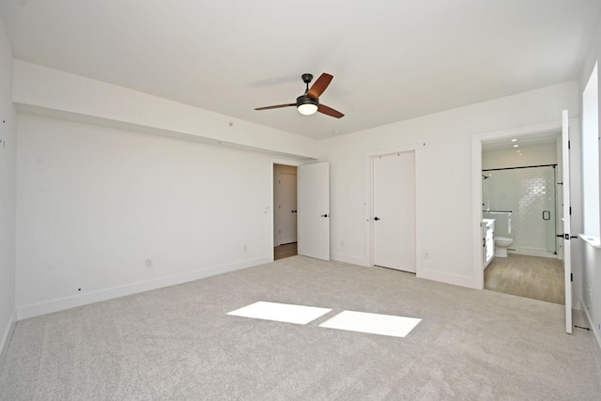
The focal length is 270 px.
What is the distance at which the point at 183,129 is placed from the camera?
12.0 ft

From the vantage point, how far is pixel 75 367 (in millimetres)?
1974

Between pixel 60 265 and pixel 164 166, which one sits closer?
pixel 60 265

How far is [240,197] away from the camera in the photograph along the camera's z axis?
4.84m

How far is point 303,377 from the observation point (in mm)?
1865

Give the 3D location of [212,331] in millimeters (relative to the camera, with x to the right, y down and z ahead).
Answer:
(-815, 1211, 2516)

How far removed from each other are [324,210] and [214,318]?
3.21 metres

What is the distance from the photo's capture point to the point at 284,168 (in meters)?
7.50

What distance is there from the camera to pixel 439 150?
4.05 m

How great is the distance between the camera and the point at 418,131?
4.27m

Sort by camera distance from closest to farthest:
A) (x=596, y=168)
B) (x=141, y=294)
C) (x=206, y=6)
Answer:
(x=206, y=6), (x=596, y=168), (x=141, y=294)

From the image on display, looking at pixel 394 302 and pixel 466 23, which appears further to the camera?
pixel 394 302

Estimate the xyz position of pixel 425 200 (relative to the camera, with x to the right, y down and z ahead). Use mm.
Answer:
(1943, 0, 4203)

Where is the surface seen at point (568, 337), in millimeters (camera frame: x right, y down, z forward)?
(2323, 1188, 2350)

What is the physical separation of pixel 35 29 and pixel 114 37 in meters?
0.56

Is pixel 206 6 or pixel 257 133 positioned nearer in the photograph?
pixel 206 6

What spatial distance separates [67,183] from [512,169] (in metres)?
8.09

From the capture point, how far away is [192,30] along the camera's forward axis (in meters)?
2.09

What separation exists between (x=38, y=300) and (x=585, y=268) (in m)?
5.77

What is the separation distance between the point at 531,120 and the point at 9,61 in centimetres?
543

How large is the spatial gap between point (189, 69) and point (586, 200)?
432 centimetres

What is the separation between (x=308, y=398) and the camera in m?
1.66

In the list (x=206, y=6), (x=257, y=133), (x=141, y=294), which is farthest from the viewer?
(x=257, y=133)
